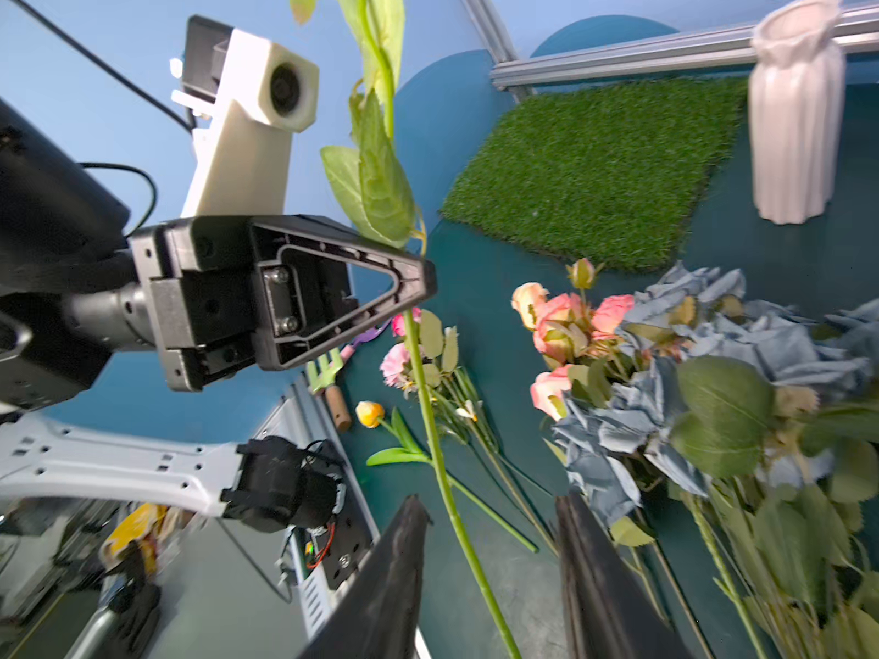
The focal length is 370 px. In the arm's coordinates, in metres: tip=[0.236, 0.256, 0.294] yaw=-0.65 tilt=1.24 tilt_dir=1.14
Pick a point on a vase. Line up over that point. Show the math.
Vase: at (796, 88)
Going straight down, the gripper lands at: (680, 609)
Error right in the picture ≈ 0.199 m
Error up in the picture ≈ 0.280 m
Picture right, in the arm's axes = (cos(yaw), sin(yaw)) = (cos(-0.65), sin(-0.65)) = (0.796, -0.605)
Picture up, in the arm's axes = (-sin(yaw), cos(yaw)) = (0.605, 0.796)
Move = error right × picture right + error up × picture up = 0.199 × (0.796, -0.605) + 0.280 × (0.605, 0.796) = (0.328, 0.102) m
New position = tip + move = (0.236, 0.256) + (0.328, 0.102) = (0.564, 0.358) m
Length of the move = √(0.328² + 0.102²) = 0.343 m
Lined up to begin with (within 0.02 m)? 0.343 ≥ 0.02, so no
